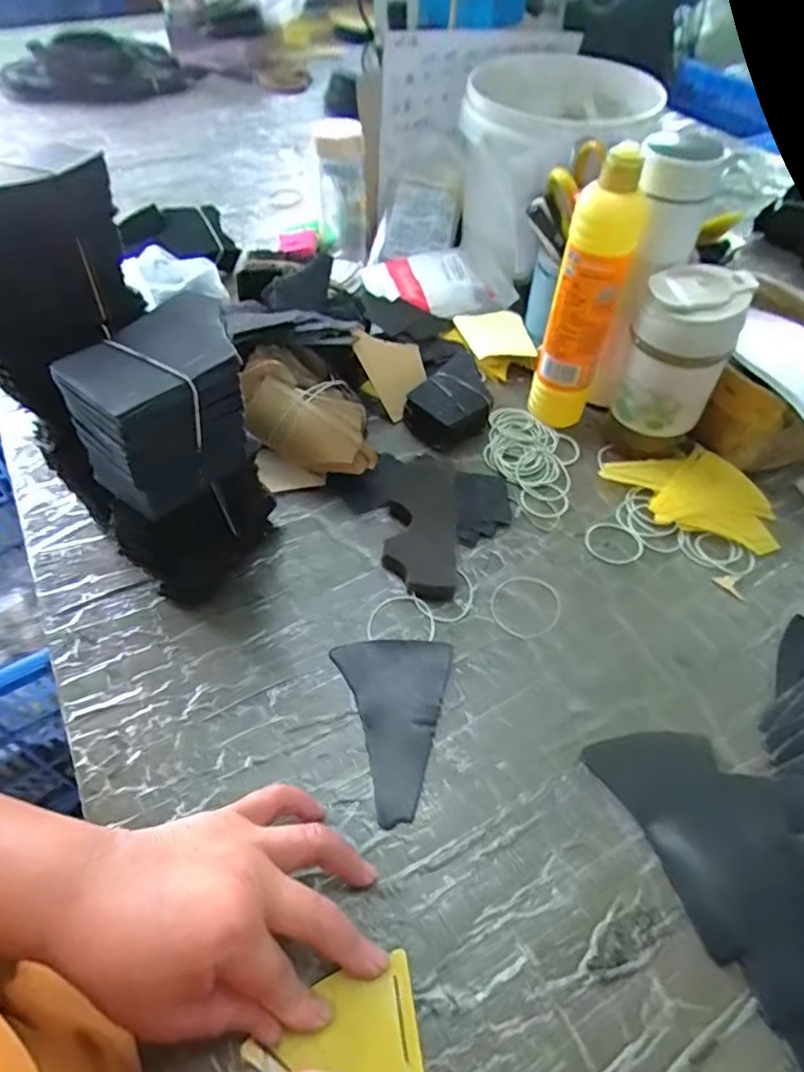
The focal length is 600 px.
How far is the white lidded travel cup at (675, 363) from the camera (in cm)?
50.5
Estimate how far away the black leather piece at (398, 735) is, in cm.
40.5
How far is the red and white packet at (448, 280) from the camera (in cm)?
71.0
